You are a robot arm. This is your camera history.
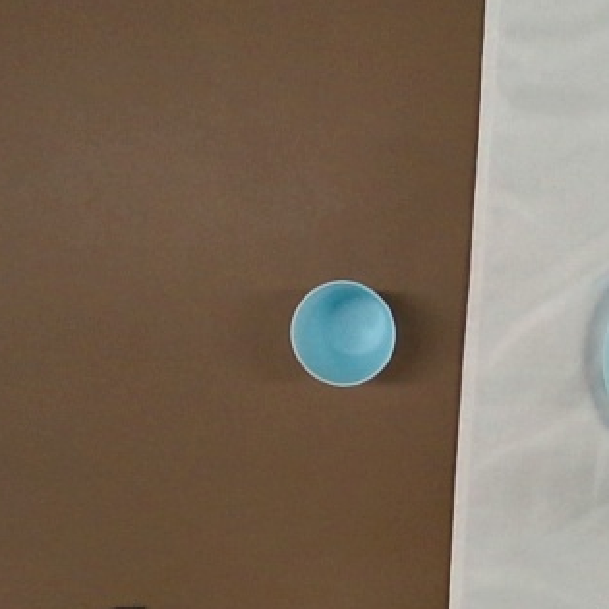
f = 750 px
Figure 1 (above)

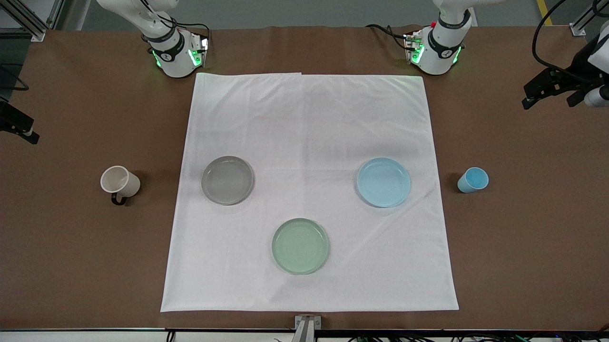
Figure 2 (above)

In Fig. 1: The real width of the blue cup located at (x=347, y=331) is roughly three inches.
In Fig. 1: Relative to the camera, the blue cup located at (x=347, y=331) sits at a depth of twenty-four inches.
